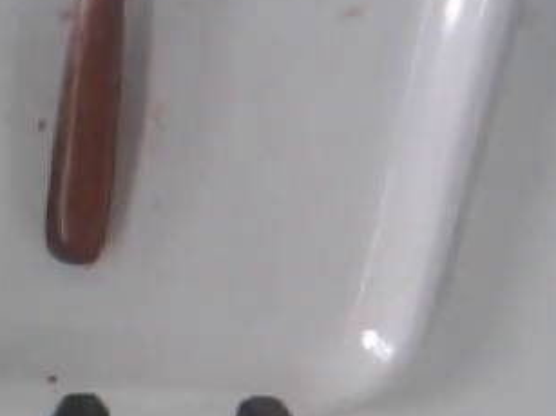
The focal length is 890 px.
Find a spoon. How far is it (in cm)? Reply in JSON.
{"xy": [93, 109], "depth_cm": 21.6}
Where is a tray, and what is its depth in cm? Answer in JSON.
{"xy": [460, 109], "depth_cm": 22.5}
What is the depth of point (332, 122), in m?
0.224
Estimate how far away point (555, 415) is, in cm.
25.1
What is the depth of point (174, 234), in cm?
23.1
